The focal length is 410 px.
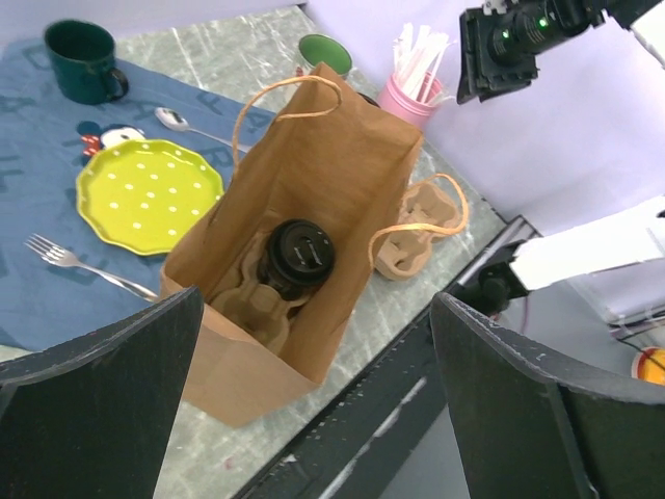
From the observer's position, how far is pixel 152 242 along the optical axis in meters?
0.554

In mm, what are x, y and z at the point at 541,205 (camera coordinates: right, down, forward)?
(438, -97, 840)

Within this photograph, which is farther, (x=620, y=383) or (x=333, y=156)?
(x=333, y=156)

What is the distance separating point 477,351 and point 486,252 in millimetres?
746

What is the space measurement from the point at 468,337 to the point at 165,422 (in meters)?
0.090

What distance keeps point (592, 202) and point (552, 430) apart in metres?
0.846

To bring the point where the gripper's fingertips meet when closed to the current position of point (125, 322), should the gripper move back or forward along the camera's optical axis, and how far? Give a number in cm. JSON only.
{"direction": "back", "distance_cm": 4.1}

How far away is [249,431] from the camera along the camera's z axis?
0.502 m

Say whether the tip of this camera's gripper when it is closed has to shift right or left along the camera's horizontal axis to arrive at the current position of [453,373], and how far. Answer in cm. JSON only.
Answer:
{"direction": "right", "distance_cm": 4.3}

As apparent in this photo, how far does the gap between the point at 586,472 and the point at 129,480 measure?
0.098 metres

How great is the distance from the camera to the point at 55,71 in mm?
585

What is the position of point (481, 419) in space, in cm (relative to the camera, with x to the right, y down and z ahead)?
(3.7, 4.1, 10.0)

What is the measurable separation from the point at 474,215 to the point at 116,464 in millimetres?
829

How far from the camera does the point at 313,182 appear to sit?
49.6cm

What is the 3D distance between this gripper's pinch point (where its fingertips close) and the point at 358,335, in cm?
48.2

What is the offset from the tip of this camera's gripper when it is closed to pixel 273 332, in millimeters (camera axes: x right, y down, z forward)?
(-69, 87, 385)

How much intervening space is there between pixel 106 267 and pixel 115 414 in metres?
0.496

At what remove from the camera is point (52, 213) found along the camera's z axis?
53.0cm

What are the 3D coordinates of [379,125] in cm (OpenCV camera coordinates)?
(4.7, -12.3, 39.4)

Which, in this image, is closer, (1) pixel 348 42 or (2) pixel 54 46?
(2) pixel 54 46

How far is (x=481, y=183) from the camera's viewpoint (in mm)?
909

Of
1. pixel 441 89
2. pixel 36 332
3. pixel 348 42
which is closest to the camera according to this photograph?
pixel 36 332

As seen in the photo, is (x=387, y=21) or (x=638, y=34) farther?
(x=387, y=21)

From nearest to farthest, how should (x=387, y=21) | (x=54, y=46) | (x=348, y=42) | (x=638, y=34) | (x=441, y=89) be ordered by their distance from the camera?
(x=638, y=34) < (x=54, y=46) < (x=441, y=89) < (x=387, y=21) < (x=348, y=42)

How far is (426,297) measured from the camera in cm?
69.5

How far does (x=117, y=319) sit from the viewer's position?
0.498m

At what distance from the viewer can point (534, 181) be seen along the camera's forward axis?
824 mm
